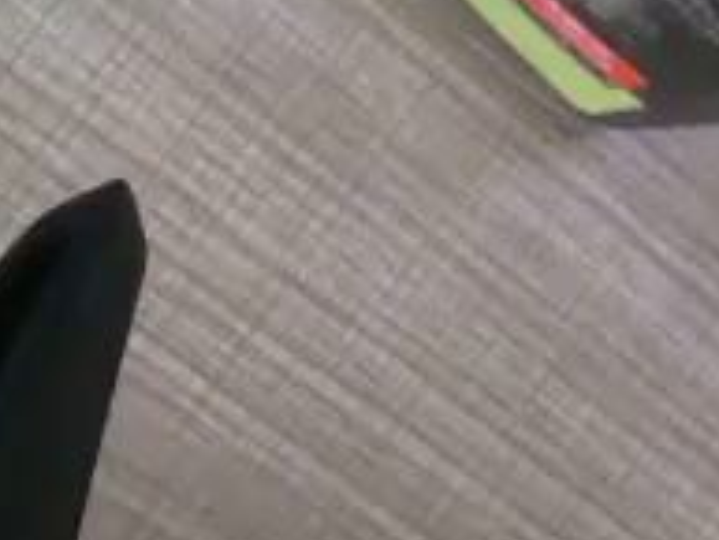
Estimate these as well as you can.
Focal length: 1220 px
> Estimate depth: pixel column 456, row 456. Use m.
~0.240 metres
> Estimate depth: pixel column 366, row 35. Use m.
~0.231 metres
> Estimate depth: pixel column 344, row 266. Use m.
~0.233 metres
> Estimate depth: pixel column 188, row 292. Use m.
~0.229 metres
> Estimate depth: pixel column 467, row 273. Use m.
~0.237 metres
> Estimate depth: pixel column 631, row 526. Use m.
~0.246 metres
